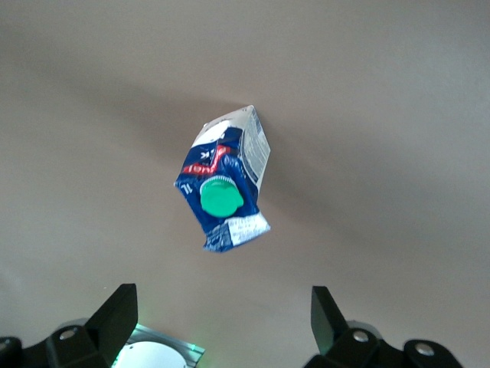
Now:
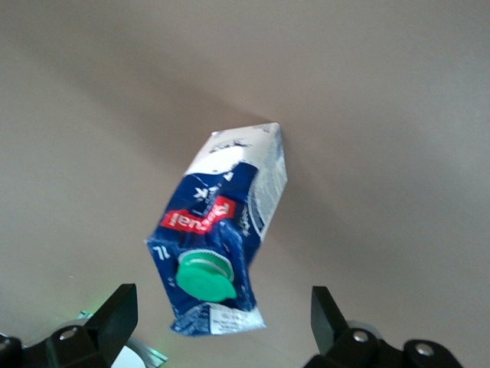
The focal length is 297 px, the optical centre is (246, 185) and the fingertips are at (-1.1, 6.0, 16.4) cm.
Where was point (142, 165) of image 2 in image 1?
[151, 165]
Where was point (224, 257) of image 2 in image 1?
[230, 178]
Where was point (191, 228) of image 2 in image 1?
[203, 171]
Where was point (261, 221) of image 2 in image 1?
[254, 175]
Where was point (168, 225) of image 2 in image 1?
[187, 171]
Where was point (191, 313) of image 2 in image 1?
[216, 231]
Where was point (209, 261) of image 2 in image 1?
[220, 183]
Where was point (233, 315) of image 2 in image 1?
[245, 224]
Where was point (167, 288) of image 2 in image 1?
[196, 214]
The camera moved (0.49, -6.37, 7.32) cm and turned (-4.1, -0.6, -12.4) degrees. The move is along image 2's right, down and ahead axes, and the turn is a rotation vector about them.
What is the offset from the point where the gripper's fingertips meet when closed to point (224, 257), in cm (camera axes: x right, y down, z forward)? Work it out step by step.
Match in image 1: (230, 178)
Lens distortion: small
Corrected for the turn = (230, 178) rotated by (4.1, 0.6, 12.4) degrees = (237, 154)
Disparity in y = 154 - 257 = -103 px
Pixels from centre = 154 - 185 = -31 px
Depth = (focal length · move down - pixels from centre · move ahead) / disparity = (297 · (-6.37) - (-31) · 7.32) / (-103) = (-1891.89 - (-226.92)) / (-103) = -1664.97 / (-103) = 16.2 cm
Right of the camera = (x - centre x) · depth / focal length = (224 - 246) · 16.2 / 297 = -1.2 cm
Down from the camera = (y - centre y) · depth / focal length = (257 - 185) · 16.2 / 297 = 3.9 cm
From the fingertips = (right, down, depth) - fingertips = (-1.2, 3.9, 16.2) - (-1.1, 6.0, 16.4) = (-0.1, -2.1, -0.2) cm
Between the fingers? no
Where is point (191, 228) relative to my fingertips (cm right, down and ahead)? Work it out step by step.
Match in image 1: (203, 171)
Lens distortion: small
Corrected for the turn = (203, 171) rotated by (4.1, 0.6, 12.4) degrees = (212, 141)
Disparity in y = 141 - 228 = -87 px
Pixels from centre = 141 - 185 = -44 px
Depth = (focal length · move down - pixels from centre · move ahead) / disparity = (297 · (-6.37) - (-44) · 7.32) / (-87) = (-1891.89 - (-322.08)) / (-87) = -1569.81 / (-87) = 18.0 cm
Right of the camera = (x - centre x) · depth / focal length = (191 - 246) · 18.0 / 297 = -3.3 cm
Down from the camera = (y - centre y) · depth / focal length = (228 - 185) · 18.0 / 297 = 2.6 cm
From the fingertips = (right, down, depth) - fingertips = (-3.3, 2.6, 18.0) - (-1.1, 6.0, 16.4) = (-2.2, -3.4, 1.6) cm
Between the fingers? no
